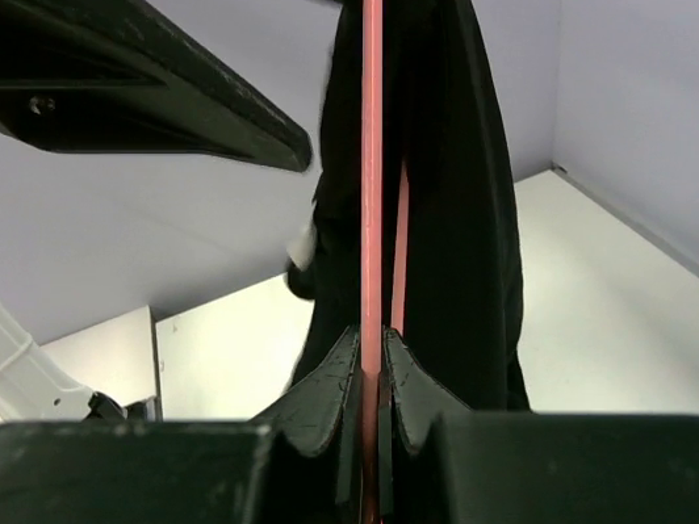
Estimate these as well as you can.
[request] Next: the point at <51, 180> or the point at <436, 240>, which is closer to the camera?
[reply] the point at <436, 240>
[request] So how far away from us is the point at <548, 104> in this picture (centimetres)?
[reply] approx. 85.8 centimetres
[request] How far does the camera sit from the point at <51, 100> (centimetres)?
[reply] approx. 14.0 centimetres
[request] Tell me: the point at <95, 141> or the point at <447, 221>, which is nearer the camera?
[reply] the point at <95, 141>
